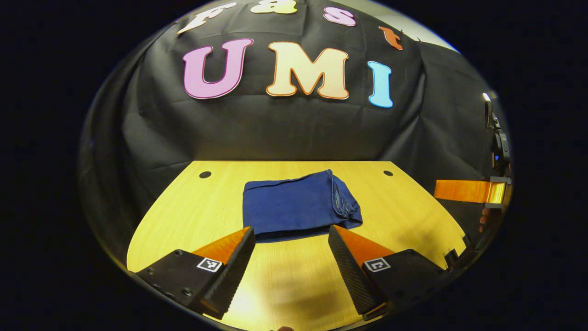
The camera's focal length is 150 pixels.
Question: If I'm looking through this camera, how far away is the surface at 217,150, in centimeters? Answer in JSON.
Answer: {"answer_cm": 61.0}

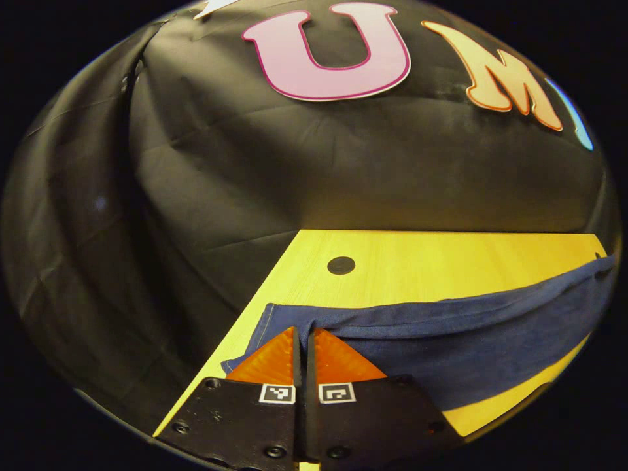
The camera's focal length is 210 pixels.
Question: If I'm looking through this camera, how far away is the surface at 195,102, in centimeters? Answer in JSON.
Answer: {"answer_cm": 28.9}

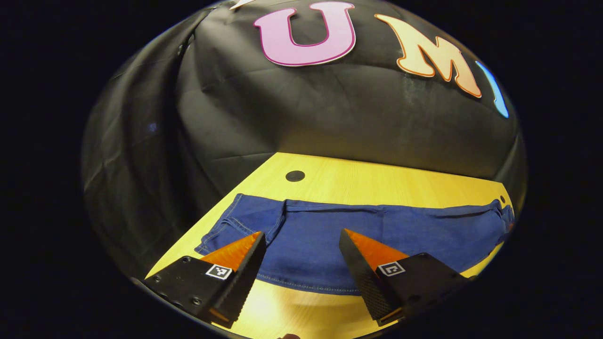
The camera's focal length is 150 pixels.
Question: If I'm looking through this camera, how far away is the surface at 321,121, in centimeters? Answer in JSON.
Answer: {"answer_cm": 40.5}

